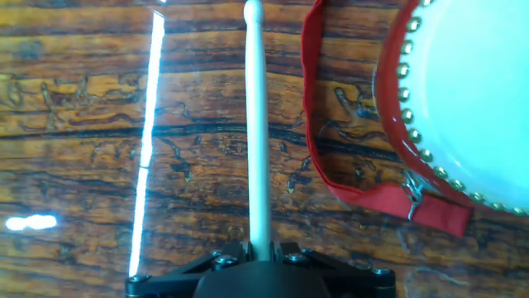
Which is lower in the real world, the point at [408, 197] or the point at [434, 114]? the point at [408, 197]
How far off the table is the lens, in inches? ~13.5 inches
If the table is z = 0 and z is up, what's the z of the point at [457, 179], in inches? ~4.3 inches
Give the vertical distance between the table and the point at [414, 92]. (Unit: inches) ~4.4 inches
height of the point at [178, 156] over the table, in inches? ~0.0 inches
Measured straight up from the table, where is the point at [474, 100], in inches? ~4.5 inches
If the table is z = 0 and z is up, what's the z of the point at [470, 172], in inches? ~4.4 inches
